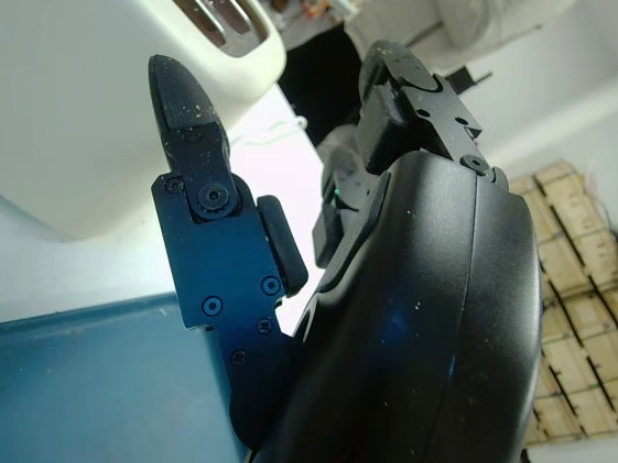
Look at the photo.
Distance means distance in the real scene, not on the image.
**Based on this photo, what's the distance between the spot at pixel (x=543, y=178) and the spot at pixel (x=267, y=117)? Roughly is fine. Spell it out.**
three hundred five centimetres

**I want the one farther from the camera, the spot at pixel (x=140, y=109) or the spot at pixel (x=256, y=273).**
the spot at pixel (x=140, y=109)

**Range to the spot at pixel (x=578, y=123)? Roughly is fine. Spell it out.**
two hundred seventy-four centimetres

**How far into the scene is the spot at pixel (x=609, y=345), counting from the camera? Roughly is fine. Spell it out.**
two hundred forty centimetres

